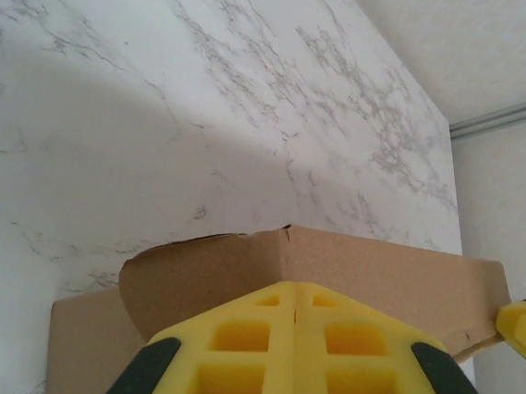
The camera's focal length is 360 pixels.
Under 29 centimeters from my fingertips to the brown cardboard paper box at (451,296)?
yes
